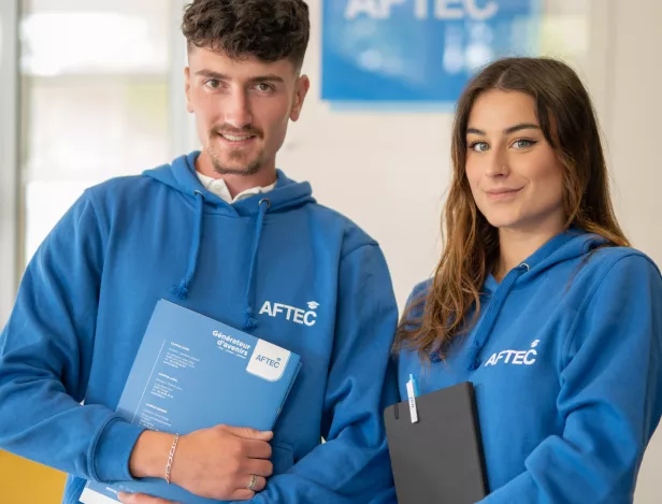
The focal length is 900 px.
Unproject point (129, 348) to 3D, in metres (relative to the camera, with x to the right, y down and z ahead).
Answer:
(-0.38, 0.18, 1.69)

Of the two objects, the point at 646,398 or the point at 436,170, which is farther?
the point at 436,170

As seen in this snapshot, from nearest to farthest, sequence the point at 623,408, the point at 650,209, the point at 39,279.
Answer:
the point at 623,408
the point at 39,279
the point at 650,209

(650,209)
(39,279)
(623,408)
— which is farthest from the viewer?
(650,209)

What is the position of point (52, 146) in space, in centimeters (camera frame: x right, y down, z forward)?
(-109, -41, 352)

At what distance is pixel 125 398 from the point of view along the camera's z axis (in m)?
1.65

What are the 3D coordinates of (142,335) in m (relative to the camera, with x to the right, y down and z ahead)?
(-0.36, 0.16, 1.70)

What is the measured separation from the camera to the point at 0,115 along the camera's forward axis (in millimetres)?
3473

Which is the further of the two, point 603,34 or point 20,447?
point 603,34

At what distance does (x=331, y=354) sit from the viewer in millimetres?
1778

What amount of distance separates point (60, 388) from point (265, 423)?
0.38 meters

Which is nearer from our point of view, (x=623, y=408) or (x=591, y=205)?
(x=623, y=408)

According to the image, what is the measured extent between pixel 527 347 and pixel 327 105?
5.83ft

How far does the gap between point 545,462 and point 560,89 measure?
2.33 ft

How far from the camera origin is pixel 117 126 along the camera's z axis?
11.5 feet

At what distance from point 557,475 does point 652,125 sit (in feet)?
6.83

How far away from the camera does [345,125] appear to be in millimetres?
3191

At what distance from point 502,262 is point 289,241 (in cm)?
44

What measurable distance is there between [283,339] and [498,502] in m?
0.52

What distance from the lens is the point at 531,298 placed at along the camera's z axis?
5.48 ft

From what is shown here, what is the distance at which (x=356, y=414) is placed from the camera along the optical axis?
1709 mm

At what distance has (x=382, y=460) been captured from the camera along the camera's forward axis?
5.73 ft

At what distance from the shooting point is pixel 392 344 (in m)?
1.87
